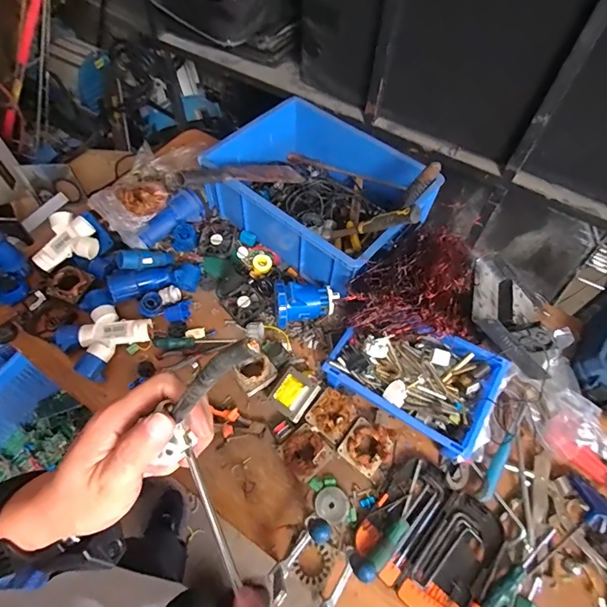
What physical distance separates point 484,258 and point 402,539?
593 mm

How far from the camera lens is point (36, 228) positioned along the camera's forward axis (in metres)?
1.385

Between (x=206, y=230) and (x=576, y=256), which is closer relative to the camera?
(x=206, y=230)

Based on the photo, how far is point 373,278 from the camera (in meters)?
0.808

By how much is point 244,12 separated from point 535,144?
0.780 m

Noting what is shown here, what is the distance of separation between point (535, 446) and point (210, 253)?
2.721 feet

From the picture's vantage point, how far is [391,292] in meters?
0.808

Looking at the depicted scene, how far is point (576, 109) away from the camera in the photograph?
816 mm

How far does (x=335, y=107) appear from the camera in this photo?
3.679 ft

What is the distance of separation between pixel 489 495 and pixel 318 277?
0.566 m

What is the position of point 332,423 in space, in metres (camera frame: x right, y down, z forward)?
(0.056, 0.233, 0.787)

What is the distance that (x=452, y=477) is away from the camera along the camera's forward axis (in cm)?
76.3

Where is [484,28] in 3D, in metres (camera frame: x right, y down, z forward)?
(0.376, -0.569, 0.840)

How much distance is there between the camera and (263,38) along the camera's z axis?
1.103 metres

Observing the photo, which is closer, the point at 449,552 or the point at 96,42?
the point at 449,552

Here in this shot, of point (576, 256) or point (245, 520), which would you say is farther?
point (576, 256)

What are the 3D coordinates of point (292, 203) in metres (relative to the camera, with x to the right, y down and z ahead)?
(-0.028, -0.256, 1.039)

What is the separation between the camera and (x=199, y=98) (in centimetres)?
177.8

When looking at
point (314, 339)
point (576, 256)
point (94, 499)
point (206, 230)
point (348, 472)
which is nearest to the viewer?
point (94, 499)

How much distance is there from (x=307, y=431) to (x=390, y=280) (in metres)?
0.336

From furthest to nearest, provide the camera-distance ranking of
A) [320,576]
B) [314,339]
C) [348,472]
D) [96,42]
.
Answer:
[96,42] > [314,339] > [348,472] > [320,576]

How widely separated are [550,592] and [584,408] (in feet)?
1.106

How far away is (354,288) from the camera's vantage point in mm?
819
